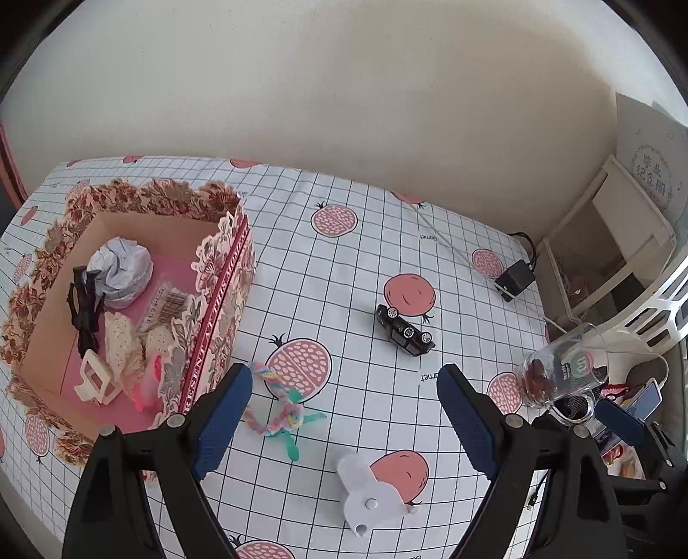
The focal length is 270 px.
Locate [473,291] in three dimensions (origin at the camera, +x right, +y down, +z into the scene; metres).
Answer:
(0.188, -0.006, 0.347)

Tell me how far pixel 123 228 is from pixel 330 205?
29.3 centimetres

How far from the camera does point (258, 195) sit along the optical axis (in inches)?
14.14

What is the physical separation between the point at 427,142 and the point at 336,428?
0.451m

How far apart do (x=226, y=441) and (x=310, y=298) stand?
22.1 centimetres

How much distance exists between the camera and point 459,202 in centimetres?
47.8

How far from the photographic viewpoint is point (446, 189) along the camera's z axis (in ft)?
1.511

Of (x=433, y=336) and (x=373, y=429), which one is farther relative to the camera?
(x=433, y=336)

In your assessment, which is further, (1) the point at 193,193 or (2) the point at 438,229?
(2) the point at 438,229

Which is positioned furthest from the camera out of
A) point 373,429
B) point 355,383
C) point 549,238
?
point 549,238

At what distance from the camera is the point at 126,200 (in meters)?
0.201

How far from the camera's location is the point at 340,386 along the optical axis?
0.250 meters

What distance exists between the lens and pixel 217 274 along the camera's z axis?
0.592ft

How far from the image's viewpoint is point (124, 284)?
0.210 metres

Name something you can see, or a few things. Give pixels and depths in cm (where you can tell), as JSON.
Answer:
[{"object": "floral box", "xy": [219, 310], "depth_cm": 19.1}, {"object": "black hair clip", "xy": [86, 310]}, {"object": "crumpled grey-white wad", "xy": [123, 271], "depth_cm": 21.1}, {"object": "pastel braided rope", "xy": [275, 409]}, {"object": "grid-print tablecloth", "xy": [344, 267], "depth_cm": 32.3}, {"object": "black toy car", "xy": [404, 330], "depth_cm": 26.1}]

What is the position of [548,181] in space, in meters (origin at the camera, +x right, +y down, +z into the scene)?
(0.409, -0.227, 0.369)

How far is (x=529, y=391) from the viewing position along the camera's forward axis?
0.265 meters

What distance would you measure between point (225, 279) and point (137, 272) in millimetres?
132
